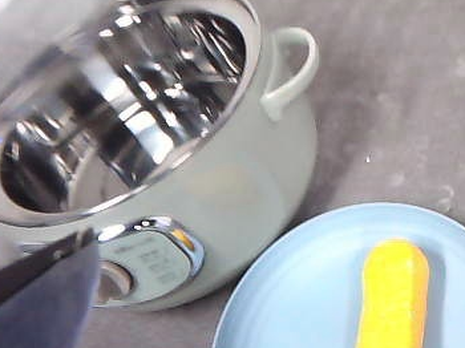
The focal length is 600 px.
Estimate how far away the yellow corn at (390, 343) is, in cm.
33.8
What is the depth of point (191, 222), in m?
0.378
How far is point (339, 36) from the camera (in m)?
0.610
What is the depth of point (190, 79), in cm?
51.8
